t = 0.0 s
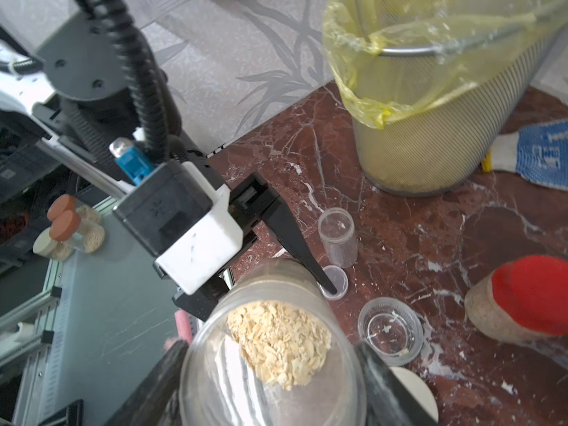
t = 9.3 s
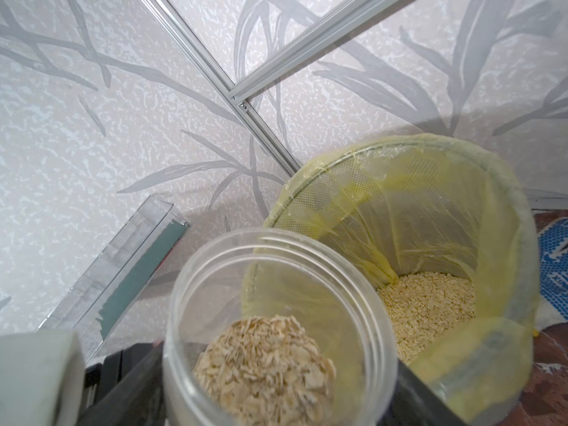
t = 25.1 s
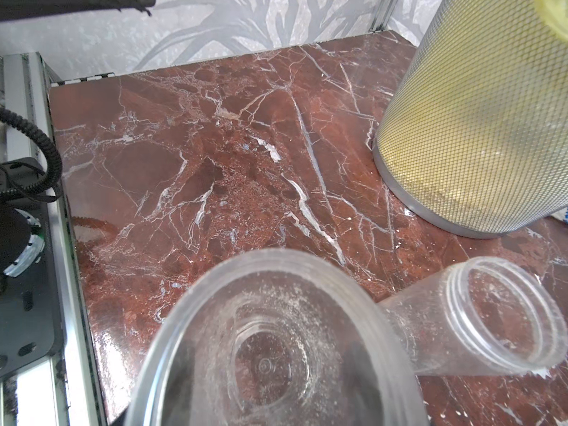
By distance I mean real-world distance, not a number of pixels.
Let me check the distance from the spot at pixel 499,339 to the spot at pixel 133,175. 325 mm
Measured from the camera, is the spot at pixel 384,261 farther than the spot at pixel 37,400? yes
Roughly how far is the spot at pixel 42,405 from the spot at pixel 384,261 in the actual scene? 310 mm
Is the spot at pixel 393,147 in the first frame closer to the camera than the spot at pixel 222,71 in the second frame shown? yes
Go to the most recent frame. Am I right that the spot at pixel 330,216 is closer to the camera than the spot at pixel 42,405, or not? no
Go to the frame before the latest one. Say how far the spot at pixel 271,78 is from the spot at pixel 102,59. 329 mm
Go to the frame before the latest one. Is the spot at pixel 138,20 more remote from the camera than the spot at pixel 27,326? yes
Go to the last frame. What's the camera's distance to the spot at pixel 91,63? 384 mm
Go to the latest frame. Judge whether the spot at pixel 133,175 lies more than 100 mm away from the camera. yes
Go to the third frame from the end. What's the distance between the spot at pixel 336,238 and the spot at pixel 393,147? 164 mm
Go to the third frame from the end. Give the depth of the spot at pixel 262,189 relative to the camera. 174 mm
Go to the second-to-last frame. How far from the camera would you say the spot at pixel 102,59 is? 441 mm
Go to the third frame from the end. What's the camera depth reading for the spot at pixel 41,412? 492 mm
